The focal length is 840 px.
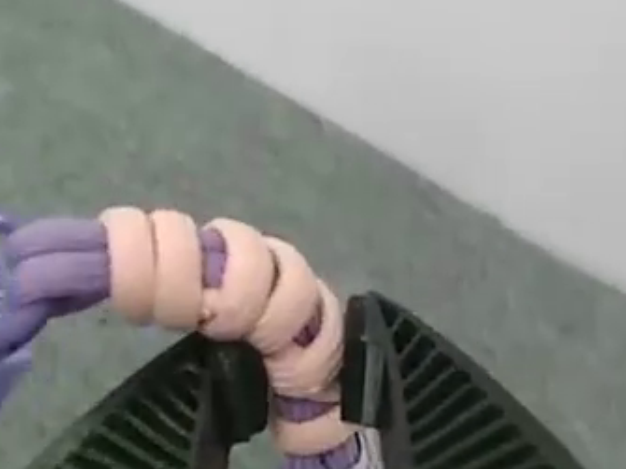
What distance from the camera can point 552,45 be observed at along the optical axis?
1.361ft

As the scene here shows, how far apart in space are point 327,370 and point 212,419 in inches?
0.78

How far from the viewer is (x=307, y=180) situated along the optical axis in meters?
0.441

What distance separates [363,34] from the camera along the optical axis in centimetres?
44.9

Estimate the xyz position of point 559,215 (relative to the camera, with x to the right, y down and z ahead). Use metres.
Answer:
(0.141, -0.010, 0.474)

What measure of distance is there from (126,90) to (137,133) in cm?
3.1

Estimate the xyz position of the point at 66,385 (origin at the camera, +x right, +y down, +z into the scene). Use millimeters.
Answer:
(-92, 56, 331)

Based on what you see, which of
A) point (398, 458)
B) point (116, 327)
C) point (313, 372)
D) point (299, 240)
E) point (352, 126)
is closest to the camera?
point (398, 458)

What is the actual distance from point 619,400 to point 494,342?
0.069m

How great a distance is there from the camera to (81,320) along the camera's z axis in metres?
0.349

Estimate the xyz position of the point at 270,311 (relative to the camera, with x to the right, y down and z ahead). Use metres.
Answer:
(-0.006, 0.010, 0.113)

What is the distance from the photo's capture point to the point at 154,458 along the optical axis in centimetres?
9.6

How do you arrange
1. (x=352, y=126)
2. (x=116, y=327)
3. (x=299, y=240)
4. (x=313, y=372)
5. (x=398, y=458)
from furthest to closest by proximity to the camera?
(x=352, y=126), (x=299, y=240), (x=116, y=327), (x=313, y=372), (x=398, y=458)

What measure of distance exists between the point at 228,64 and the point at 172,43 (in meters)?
0.033

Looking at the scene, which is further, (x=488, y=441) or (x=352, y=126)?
(x=352, y=126)

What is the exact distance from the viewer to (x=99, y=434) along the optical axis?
97mm

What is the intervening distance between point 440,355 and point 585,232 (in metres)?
0.394

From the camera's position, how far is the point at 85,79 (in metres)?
0.435

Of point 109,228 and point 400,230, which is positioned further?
point 400,230

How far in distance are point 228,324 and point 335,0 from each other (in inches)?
14.20

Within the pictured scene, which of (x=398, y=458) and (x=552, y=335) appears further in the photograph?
(x=552, y=335)

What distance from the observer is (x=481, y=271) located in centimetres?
43.9

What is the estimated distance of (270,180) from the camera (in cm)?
43.2
